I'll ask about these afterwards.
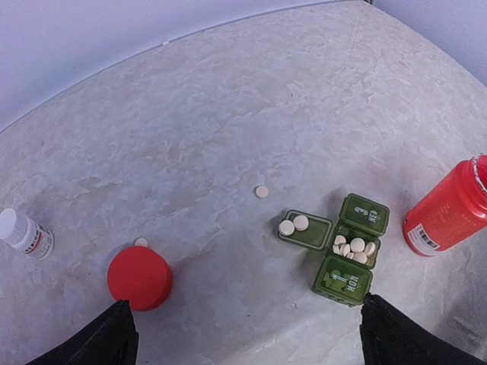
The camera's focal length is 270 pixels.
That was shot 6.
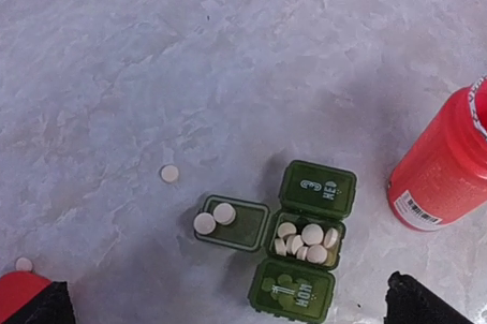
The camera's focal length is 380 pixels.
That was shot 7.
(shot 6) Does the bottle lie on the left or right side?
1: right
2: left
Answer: 2
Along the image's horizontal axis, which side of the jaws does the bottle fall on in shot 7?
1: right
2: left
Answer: 1
